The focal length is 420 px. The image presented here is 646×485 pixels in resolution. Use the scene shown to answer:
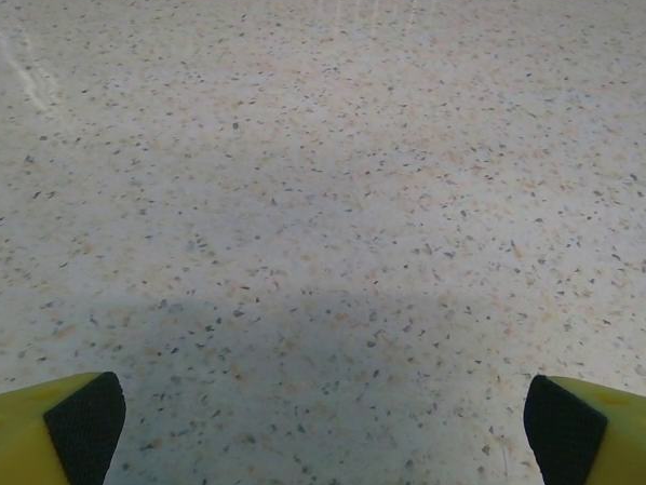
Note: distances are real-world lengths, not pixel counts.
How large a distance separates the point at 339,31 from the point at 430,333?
0.221 metres

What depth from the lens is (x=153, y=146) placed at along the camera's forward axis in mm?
219

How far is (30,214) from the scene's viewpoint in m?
0.191

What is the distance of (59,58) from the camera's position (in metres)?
0.260

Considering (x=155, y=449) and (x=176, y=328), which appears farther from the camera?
(x=176, y=328)

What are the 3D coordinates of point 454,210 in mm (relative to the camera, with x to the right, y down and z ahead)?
(63, -16, 203)

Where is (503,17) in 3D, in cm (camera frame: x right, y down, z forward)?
(13.4, -16.6, 31.0)

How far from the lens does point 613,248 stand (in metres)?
0.194

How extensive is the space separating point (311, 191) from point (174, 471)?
0.129 metres

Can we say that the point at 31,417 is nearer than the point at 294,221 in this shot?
Yes

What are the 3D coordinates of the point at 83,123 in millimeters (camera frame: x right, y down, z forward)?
(-131, -65, 227)

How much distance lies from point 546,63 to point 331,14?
151 mm

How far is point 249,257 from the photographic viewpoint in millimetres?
183

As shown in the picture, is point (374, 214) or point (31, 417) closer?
point (31, 417)

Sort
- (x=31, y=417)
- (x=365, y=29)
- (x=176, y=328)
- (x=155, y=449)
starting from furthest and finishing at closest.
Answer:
(x=365, y=29) > (x=176, y=328) > (x=155, y=449) > (x=31, y=417)

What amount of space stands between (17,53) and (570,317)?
34.3 centimetres

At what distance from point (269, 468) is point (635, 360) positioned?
0.145m

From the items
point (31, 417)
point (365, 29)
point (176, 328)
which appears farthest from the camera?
point (365, 29)

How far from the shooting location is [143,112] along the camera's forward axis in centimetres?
23.4

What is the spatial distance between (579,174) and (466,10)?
169 millimetres

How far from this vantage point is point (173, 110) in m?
0.236

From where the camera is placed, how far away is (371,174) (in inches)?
8.42

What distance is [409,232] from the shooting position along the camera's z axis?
194mm
